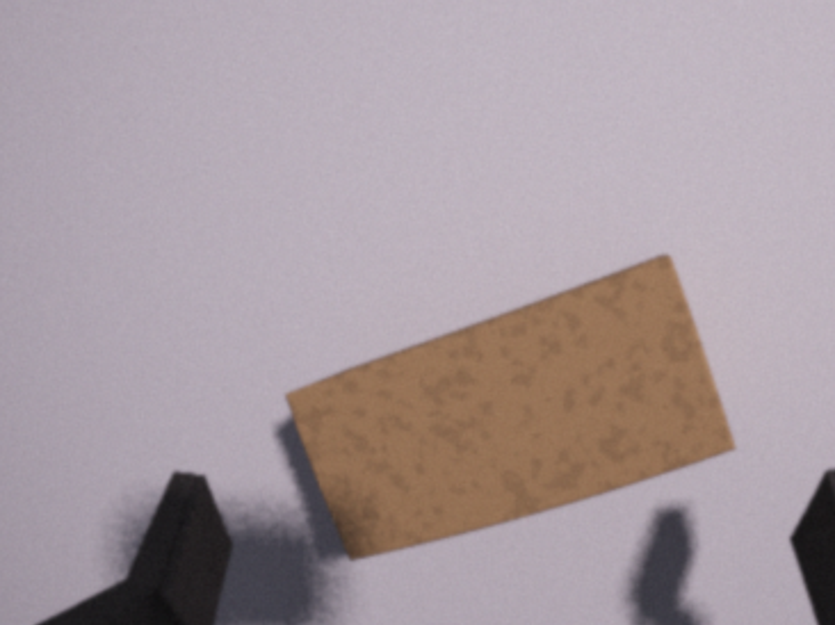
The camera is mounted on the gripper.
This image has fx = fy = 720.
hand lateral shift for the spot at <726, 566> = Right 5.6 centimeters
end effector approach offset of the box at pixel <514, 414> = 2.4 centimeters
the spot at <726, 566> forward separation from fingertips along the tool axis = 2.0 centimeters
